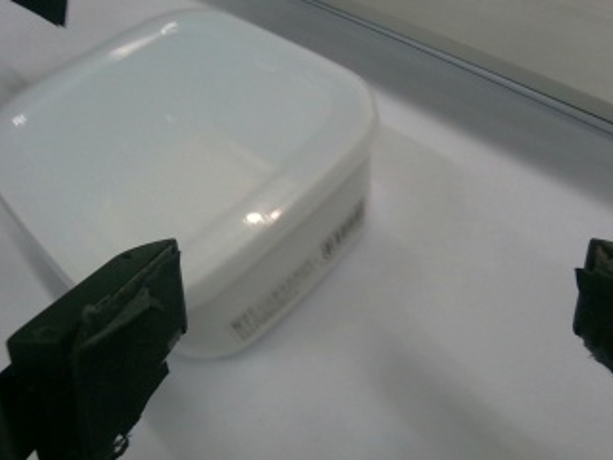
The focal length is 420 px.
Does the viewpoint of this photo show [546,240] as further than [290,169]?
Yes

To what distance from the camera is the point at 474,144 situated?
20.8 centimetres

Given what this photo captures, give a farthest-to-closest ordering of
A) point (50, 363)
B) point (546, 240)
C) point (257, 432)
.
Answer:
point (546, 240) → point (257, 432) → point (50, 363)

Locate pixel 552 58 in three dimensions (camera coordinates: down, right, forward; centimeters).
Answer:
(-9.3, 13.3, 21.3)

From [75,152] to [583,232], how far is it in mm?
203

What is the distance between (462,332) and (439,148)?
9.7 centimetres

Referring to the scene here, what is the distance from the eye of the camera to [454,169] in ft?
0.660

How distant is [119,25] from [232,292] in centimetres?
27.6

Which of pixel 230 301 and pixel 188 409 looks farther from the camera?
pixel 188 409

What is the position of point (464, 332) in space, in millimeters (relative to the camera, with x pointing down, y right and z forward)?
(40, 62, 158)

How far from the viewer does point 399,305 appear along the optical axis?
0.550ft

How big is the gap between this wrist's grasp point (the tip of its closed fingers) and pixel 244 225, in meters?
0.037

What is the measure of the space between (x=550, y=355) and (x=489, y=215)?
6.5cm

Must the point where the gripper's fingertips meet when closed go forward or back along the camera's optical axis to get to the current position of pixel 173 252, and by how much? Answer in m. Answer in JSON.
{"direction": "back", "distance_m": 0.026}

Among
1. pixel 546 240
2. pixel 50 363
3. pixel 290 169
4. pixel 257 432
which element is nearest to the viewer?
pixel 50 363

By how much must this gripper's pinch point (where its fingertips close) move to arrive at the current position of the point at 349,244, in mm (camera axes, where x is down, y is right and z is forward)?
(0, 0, 70)

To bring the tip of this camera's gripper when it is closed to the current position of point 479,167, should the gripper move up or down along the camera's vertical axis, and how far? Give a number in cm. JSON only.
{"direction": "up", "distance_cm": 3.7}

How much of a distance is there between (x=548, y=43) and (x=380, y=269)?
164mm

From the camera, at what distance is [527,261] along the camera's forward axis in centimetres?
16.9

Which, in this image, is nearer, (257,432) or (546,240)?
(257,432)

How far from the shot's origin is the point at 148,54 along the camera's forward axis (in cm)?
17.0

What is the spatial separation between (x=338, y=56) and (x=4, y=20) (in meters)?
0.266

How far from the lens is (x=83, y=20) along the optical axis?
326 millimetres

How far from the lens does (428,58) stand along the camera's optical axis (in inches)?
9.83

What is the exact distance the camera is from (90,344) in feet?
0.207

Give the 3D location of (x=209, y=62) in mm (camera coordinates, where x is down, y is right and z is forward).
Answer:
(-64, -36, 162)

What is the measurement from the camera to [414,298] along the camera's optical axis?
169 millimetres
